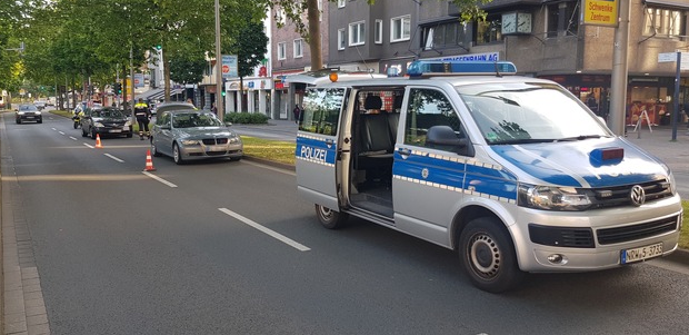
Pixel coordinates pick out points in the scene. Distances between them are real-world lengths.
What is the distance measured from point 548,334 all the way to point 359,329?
4.73 feet

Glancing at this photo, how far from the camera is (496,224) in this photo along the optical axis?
5.37 meters

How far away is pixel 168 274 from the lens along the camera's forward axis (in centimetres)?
637

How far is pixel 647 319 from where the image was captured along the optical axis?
4.89 meters

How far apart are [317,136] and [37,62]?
231 ft

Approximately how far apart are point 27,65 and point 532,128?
78.4m

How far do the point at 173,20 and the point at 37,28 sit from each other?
963 centimetres

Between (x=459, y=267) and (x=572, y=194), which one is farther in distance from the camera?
(x=459, y=267)

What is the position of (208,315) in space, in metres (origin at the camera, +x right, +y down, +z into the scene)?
(-1.16, 1.26, 5.14)

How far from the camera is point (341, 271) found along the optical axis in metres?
6.37

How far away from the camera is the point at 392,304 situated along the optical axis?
5.34 meters

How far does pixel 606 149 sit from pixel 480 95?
1349mm

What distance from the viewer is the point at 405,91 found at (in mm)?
6679

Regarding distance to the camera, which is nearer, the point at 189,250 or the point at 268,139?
the point at 189,250

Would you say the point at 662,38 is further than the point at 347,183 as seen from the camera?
Yes

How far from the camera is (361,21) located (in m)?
39.3

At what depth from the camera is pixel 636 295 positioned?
5453 millimetres

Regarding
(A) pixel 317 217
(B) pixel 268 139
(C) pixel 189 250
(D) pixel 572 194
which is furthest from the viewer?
(B) pixel 268 139

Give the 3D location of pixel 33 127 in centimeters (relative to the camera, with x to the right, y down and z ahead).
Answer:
(-2176, -280, 4240)

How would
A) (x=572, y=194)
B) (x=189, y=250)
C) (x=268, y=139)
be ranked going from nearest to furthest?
(x=572, y=194) < (x=189, y=250) < (x=268, y=139)

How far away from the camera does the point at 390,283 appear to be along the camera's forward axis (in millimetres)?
5941

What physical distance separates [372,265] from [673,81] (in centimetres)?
3207

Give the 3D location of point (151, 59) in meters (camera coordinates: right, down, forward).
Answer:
(-11.80, -6.59, 37.09)
